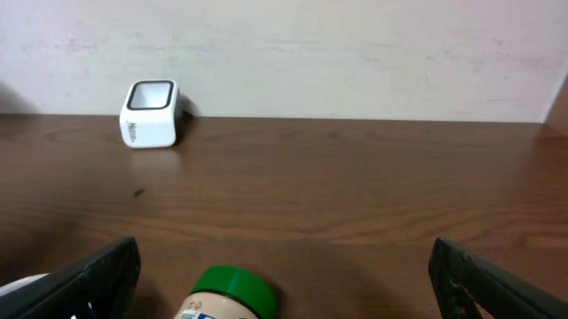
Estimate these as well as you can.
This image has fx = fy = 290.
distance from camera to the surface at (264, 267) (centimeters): 29.2
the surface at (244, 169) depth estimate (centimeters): 44.6
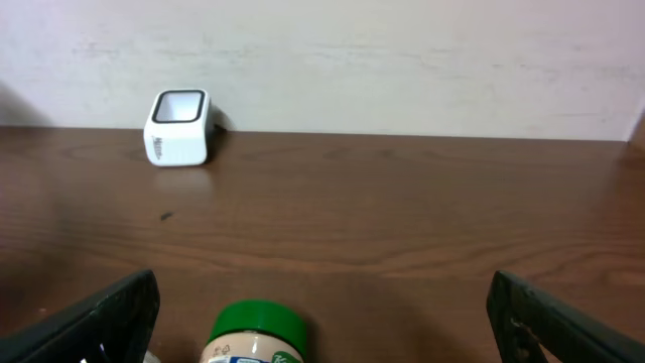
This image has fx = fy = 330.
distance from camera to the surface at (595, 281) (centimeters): 31.6
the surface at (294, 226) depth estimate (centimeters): 38.4
